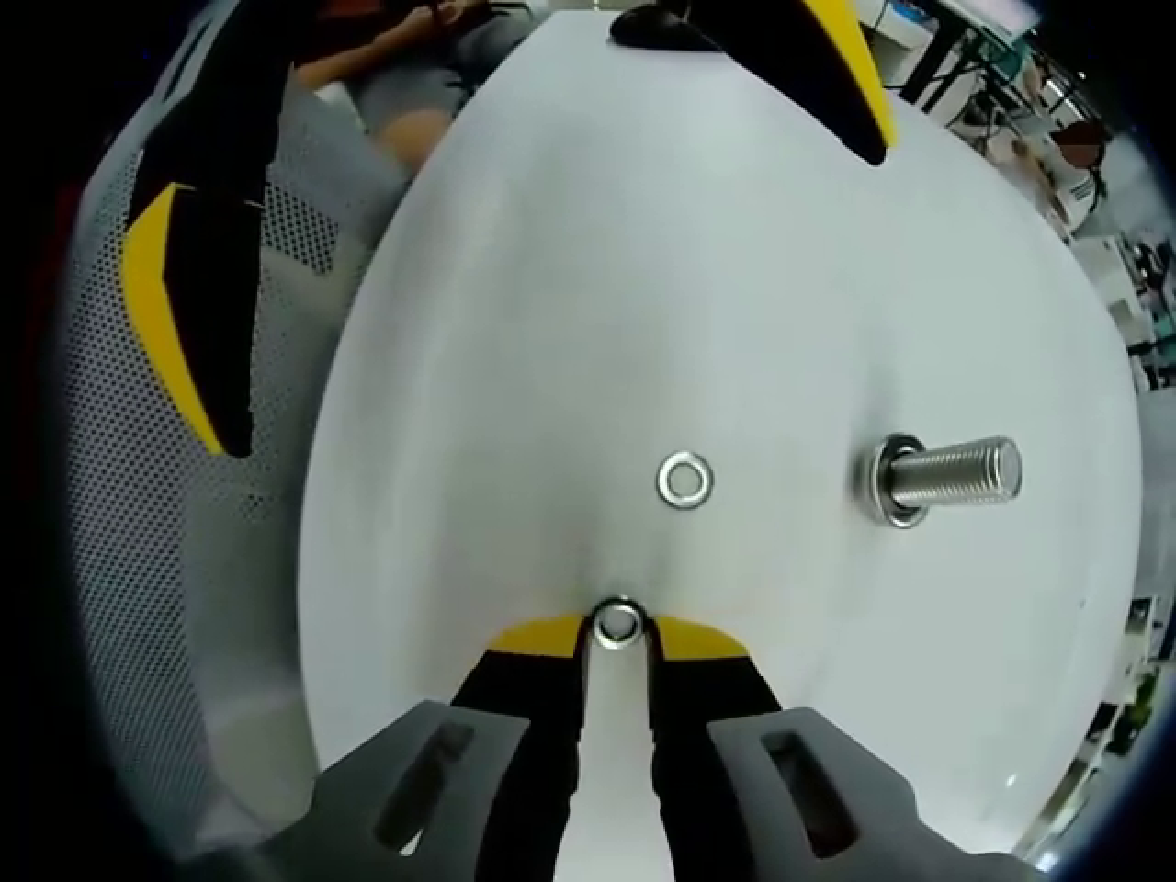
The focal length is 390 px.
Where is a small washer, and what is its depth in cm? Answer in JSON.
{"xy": [688, 460], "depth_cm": 13.1}
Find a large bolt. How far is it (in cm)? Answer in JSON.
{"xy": [912, 478], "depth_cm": 10.0}
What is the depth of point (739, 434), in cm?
13.2
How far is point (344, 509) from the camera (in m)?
0.13
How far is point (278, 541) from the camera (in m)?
0.13
